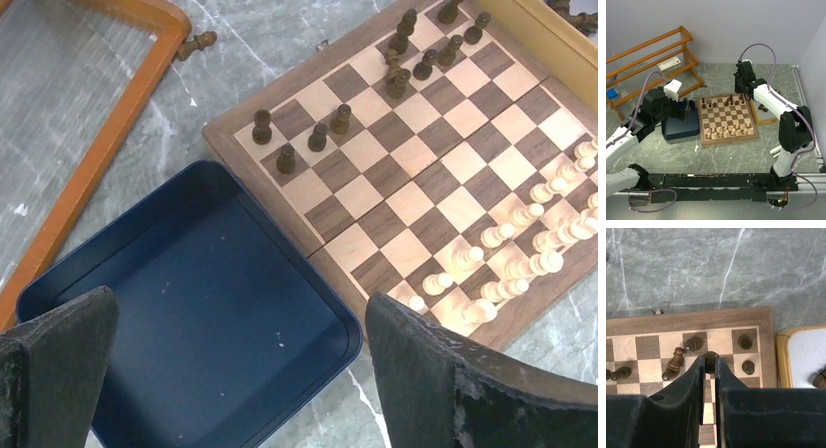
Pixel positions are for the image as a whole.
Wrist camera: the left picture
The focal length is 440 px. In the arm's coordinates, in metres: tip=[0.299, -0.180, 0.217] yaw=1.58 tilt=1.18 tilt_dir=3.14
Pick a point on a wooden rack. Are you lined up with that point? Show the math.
Wooden rack: pixel (96, 169)
Where the gripper would land if lowered straight down: (245, 338)
Error right in the image ≈ -0.128 m
Error up in the image ≈ 0.136 m
Image right, in the arm's axes = (cos(yaw), sin(yaw)) = (cos(1.58), sin(1.58)) = (-0.009, 1.000)
Image up, in the arm's axes = (-sin(yaw), cos(yaw)) = (-1.000, -0.009)
Move = error right × image right + error up × image up = -0.128 × (-0.009, 1.000) + 0.136 × (-1.000, -0.009) = (-0.135, -0.129) m
Goal = tip + move = (0.299, -0.180) + (-0.135, -0.129) = (0.164, -0.309) m
Distance to move = √((-0.135)² + (-0.129)²) = 0.187 m
Lined up (within 0.02 m)? 0.187 ≥ 0.02, so no
